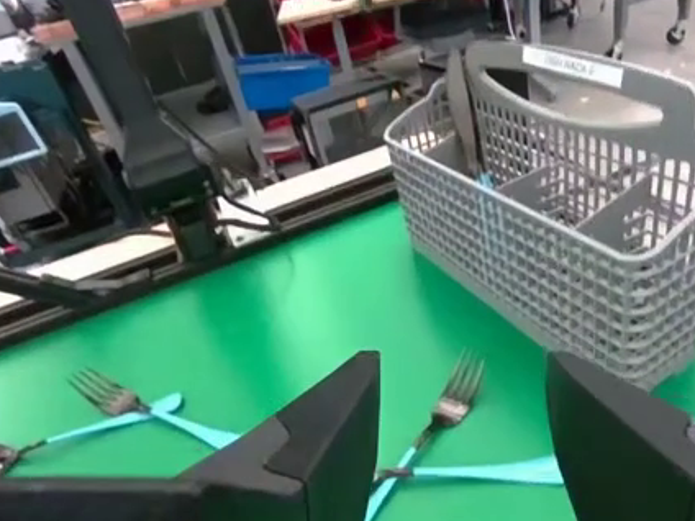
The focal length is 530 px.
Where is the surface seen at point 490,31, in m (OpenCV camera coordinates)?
(0.825, -1.307, 2.967)

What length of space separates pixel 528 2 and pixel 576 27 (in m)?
0.993

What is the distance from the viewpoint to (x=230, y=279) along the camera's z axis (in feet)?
2.036

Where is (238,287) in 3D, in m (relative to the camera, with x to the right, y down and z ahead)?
(-0.117, 0.030, 0.601)

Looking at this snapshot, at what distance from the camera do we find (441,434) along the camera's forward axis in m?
0.378

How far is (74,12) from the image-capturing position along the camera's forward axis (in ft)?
1.679

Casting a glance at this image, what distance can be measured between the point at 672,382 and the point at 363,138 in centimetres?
204.4

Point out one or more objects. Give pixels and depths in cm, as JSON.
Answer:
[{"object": "basket", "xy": [576, 192], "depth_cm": 42.3}]

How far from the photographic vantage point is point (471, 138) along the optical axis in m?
0.505

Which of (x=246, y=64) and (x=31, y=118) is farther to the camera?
(x=246, y=64)

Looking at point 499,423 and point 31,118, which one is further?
point 31,118

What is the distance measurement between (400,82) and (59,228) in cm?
162.8

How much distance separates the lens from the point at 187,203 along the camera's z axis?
59.7cm

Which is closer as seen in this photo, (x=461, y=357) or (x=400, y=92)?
(x=461, y=357)

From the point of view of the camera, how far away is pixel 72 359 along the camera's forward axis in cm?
56.1

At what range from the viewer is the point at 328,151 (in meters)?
2.289

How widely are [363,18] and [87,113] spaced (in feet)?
5.497

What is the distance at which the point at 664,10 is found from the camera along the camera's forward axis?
400.4 cm
